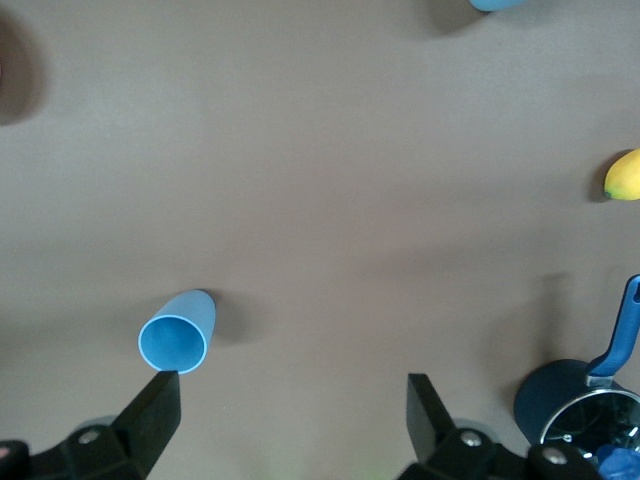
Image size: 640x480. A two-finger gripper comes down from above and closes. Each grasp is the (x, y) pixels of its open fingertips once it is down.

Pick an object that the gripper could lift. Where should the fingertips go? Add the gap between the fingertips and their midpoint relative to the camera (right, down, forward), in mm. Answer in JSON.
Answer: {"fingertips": [[146, 315], [213, 349]], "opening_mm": 90, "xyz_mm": [-174, 112, 472]}

